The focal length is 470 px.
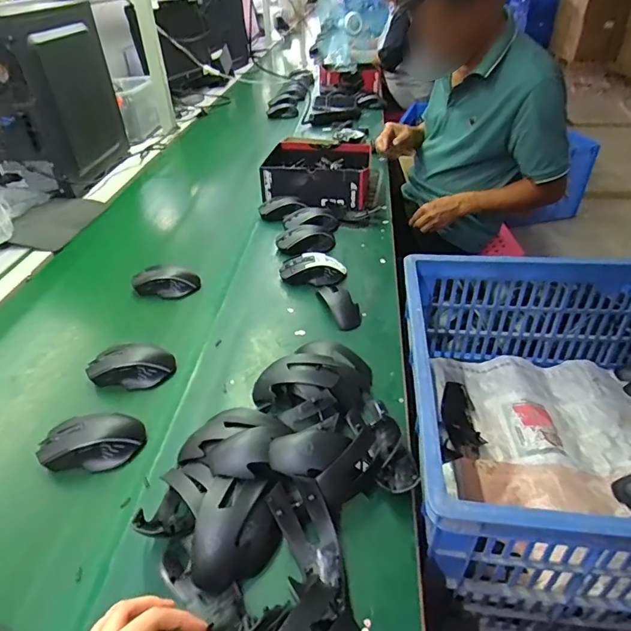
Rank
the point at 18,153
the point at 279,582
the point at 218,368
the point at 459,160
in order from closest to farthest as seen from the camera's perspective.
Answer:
the point at 279,582
the point at 218,368
the point at 18,153
the point at 459,160

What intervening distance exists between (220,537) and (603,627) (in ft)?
1.514

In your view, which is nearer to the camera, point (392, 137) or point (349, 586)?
point (349, 586)

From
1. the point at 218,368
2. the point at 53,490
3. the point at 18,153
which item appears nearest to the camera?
the point at 53,490

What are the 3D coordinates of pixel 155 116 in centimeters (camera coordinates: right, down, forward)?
(-53.5, -66.7, 155.7)

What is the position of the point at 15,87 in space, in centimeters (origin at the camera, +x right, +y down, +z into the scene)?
(-65.0, -49.2, 100.7)

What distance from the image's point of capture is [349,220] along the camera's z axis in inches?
40.63

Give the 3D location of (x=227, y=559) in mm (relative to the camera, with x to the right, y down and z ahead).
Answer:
(-81, 224, 426)

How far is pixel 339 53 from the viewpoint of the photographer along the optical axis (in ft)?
7.053

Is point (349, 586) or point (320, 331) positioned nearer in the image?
point (349, 586)

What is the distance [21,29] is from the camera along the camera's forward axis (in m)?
0.949

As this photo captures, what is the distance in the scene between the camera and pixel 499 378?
0.827 m

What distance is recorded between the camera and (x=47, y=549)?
1.577 feet

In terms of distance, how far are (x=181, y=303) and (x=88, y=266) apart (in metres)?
0.246

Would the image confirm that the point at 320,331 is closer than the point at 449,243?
Yes

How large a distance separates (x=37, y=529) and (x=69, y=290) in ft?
1.547

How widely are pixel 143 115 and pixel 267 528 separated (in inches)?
57.27

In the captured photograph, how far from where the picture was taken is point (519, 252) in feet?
4.779

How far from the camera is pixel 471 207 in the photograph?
1.207 m

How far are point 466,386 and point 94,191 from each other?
1020mm

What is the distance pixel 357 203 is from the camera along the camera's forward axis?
1.054 metres

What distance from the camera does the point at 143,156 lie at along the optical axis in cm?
136.6

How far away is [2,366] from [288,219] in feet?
1.879
